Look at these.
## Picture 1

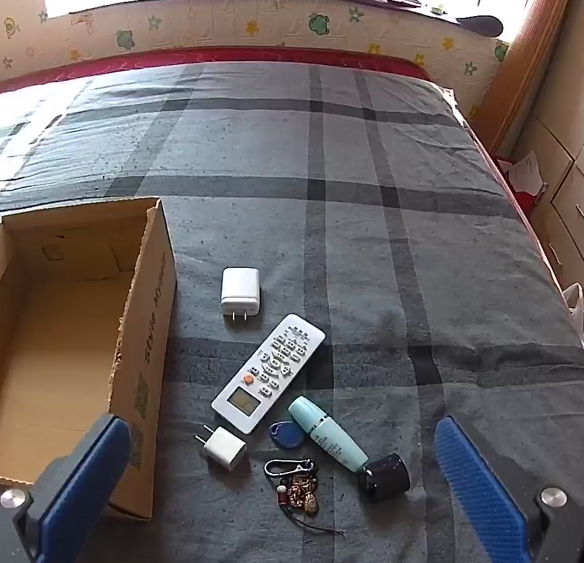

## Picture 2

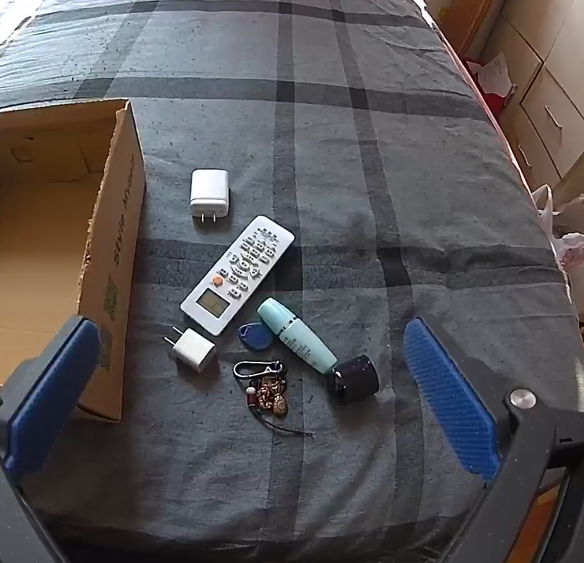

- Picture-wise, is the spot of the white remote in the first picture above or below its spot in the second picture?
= below
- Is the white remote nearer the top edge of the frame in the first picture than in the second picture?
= no
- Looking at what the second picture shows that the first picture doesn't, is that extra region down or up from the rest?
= down
